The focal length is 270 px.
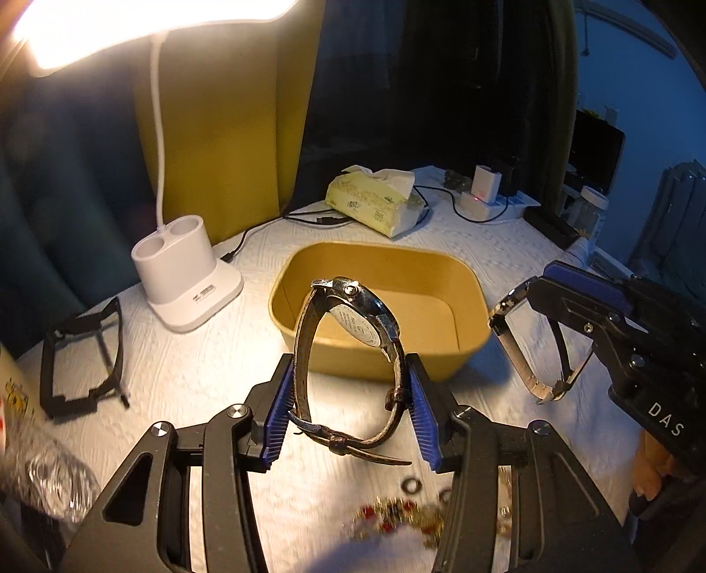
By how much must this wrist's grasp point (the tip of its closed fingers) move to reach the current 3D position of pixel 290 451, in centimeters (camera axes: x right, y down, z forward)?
(-4.1, 7.8, 2.9)

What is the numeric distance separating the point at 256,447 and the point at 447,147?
0.81 meters

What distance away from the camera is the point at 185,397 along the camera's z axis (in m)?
0.18

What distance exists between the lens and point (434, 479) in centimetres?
14.5

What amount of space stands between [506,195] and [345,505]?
1.774 feet

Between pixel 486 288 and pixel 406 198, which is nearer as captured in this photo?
pixel 486 288

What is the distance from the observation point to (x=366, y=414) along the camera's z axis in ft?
0.61

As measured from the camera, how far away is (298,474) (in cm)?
14.8

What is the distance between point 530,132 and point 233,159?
957 millimetres

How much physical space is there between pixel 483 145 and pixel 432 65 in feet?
1.31

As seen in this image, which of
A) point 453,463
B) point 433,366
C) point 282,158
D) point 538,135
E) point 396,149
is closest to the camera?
point 453,463

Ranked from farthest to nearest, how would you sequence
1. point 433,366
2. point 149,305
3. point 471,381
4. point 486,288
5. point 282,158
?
point 282,158
point 486,288
point 149,305
point 471,381
point 433,366

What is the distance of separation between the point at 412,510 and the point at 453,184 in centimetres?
54.9

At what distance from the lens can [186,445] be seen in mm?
62

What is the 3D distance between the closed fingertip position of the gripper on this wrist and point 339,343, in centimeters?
3.5

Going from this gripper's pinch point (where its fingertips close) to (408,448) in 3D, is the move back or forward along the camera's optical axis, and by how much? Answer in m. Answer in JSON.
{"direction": "forward", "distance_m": 0.033}

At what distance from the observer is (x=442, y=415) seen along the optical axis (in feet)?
0.25

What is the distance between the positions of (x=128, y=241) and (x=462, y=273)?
0.38 meters

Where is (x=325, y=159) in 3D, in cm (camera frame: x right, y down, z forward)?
(-4.2, -22.2, 43.2)

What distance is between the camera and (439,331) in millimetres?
239

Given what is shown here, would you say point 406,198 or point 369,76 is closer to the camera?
point 406,198

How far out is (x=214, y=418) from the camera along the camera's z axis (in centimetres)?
7.0

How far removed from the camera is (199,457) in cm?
6.1

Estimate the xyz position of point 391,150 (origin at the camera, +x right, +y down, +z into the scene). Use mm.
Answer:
(89, -296, 525)

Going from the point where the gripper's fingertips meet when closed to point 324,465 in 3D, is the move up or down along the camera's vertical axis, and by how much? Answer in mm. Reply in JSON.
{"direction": "down", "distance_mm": 84}

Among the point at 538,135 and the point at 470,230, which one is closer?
the point at 470,230

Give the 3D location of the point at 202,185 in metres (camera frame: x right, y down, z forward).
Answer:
(-0.179, -0.125, 0.279)
